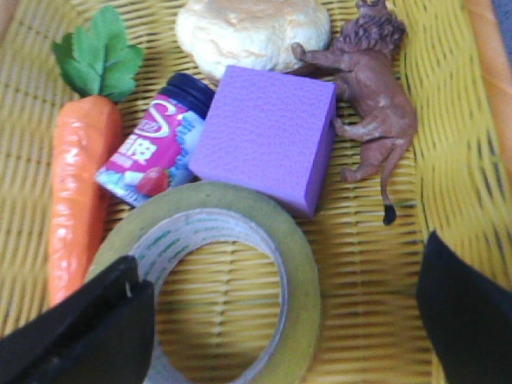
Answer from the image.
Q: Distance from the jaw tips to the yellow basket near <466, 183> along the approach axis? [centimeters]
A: 9.0 centimeters
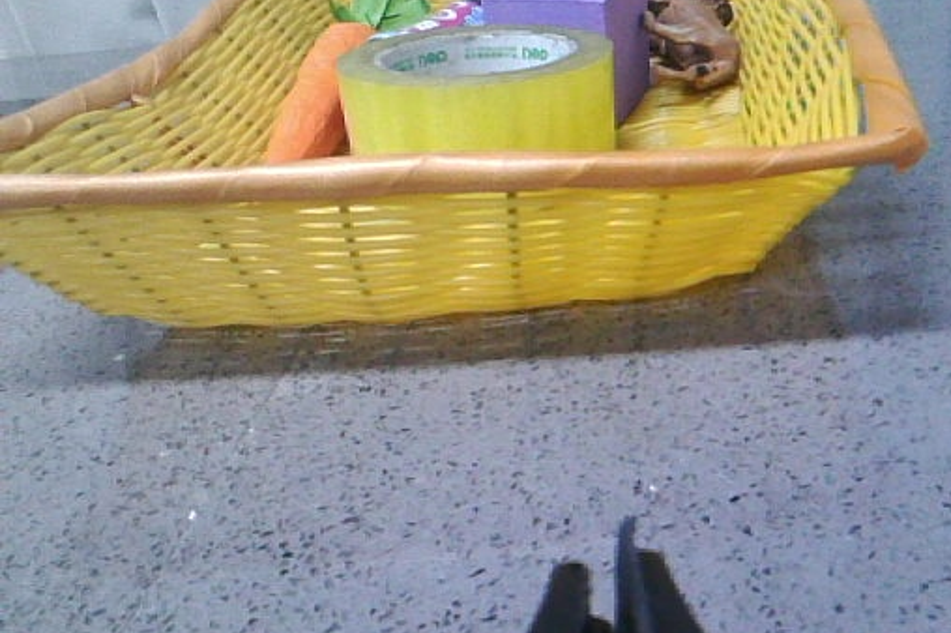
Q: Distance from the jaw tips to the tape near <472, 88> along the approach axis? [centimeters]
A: 24.3 centimeters
